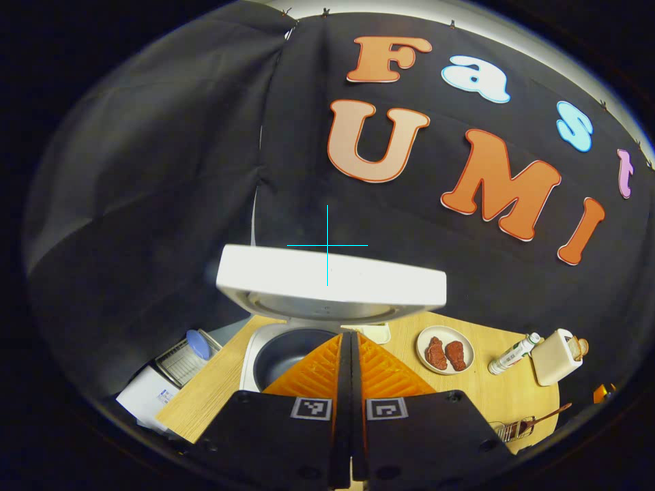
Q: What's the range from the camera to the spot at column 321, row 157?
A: 758 mm
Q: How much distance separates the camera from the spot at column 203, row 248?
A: 759 mm
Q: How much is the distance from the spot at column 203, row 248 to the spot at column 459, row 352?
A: 976 mm
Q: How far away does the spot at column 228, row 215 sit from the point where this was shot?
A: 833 mm
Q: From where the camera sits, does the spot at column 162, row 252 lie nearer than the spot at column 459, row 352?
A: no
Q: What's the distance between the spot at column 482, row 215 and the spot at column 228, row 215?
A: 931 mm
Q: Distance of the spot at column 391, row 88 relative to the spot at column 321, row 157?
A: 390 mm
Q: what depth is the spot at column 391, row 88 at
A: 504 mm
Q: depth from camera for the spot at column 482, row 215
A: 539 mm
